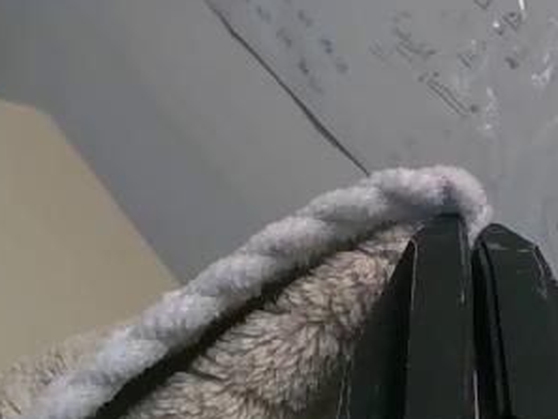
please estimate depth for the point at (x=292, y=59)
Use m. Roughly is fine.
1.4

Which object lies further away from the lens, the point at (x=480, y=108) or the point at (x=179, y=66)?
point at (x=179, y=66)

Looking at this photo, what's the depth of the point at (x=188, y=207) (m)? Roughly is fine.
1.4

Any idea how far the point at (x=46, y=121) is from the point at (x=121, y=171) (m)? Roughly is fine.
0.3

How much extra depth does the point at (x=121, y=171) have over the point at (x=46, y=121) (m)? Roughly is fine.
0.3

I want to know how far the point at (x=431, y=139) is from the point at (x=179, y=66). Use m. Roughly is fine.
0.5

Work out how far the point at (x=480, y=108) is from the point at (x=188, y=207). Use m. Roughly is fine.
0.6

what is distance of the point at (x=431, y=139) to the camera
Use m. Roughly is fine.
1.3

